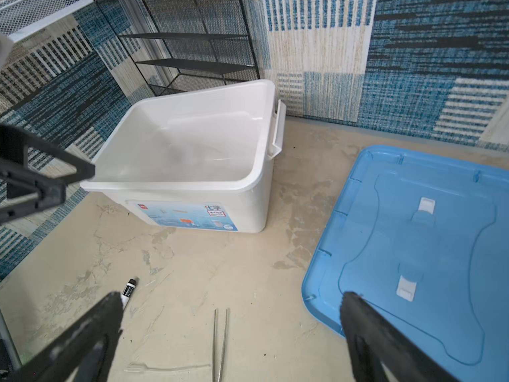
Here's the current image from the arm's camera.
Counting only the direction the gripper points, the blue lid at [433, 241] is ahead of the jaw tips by 19.4 centimeters.
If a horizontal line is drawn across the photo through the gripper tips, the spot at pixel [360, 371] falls below it.
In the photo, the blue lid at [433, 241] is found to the right of the gripper.
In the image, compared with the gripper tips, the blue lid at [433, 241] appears higher.
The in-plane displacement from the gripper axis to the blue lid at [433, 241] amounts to 30.3 centimeters right and 13.9 centimeters down.
